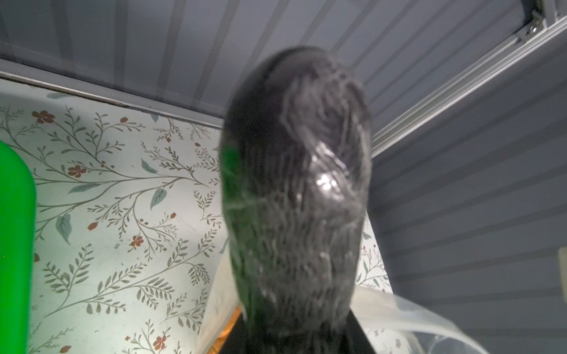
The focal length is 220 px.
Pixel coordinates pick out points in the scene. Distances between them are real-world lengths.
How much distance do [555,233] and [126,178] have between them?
67.6 centimetres

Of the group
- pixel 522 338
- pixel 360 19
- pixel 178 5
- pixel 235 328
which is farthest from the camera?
pixel 522 338

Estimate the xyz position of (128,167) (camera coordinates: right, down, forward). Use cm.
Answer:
(-21.2, -1.2, 31.7)

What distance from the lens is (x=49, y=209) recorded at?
10.07 inches

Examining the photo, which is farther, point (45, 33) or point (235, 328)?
point (45, 33)

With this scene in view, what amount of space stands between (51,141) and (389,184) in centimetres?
66.7

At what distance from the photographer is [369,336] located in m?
0.097

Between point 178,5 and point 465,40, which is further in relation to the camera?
point 465,40

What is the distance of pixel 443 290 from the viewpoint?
474 mm

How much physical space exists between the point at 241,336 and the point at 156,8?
0.360 m

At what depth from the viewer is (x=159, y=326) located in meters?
0.260

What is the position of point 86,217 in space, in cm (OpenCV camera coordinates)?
(-22.8, 4.4, 27.0)

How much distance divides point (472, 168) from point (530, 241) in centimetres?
15.6

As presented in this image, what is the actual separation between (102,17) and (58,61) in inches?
3.99

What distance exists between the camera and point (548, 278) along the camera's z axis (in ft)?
1.144

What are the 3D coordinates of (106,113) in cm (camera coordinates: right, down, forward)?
(-25.1, -8.5, 33.3)

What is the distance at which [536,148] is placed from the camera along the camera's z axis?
37.9cm

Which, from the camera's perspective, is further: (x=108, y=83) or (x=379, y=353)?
(x=108, y=83)

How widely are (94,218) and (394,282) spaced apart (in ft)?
2.081

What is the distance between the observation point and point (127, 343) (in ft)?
0.787

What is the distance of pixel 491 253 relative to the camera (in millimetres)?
414

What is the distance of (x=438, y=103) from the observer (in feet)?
1.679

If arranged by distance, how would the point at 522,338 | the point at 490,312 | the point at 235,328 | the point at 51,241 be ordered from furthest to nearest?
the point at 490,312 → the point at 522,338 → the point at 51,241 → the point at 235,328
